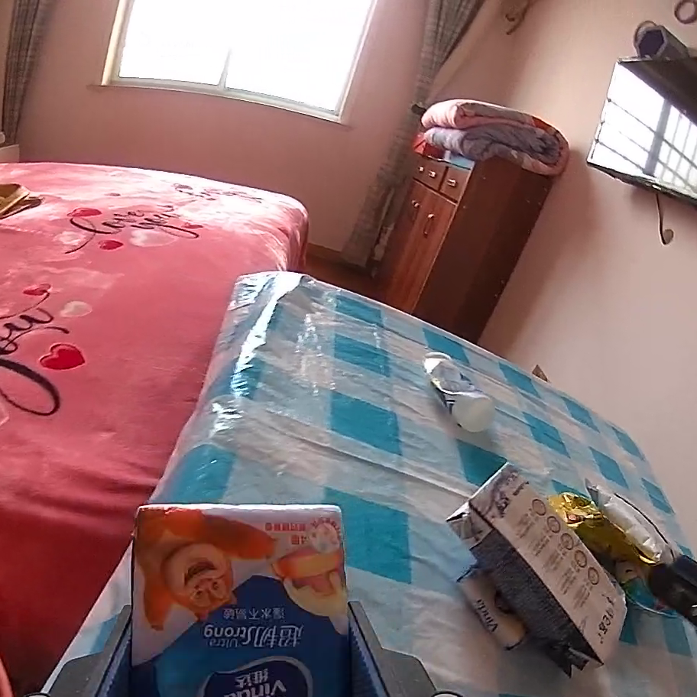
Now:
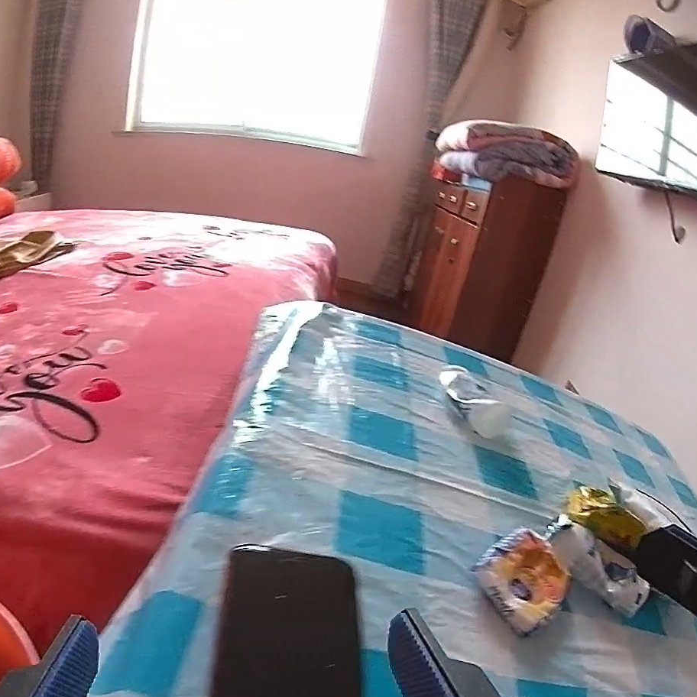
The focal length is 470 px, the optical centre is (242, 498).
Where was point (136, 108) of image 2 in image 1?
[115, 61]
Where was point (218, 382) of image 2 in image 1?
[185, 352]
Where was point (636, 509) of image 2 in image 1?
[616, 517]
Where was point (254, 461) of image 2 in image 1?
[234, 452]
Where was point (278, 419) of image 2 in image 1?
[258, 405]
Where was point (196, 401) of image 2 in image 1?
[161, 372]
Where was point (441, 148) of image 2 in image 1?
[426, 124]
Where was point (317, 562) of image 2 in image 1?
hidden
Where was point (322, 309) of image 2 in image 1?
[301, 281]
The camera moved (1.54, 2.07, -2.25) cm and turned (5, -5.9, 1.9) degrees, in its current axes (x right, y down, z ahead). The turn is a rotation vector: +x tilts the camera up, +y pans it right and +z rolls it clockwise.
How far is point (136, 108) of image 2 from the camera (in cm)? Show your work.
In image 1: (115, 61)
Lens distortion: too large to triangulate
Depth ≈ 208.0 cm
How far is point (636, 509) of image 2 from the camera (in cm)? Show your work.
In image 1: (616, 517)
Lens distortion: too large to triangulate
Depth ≈ 30.9 cm
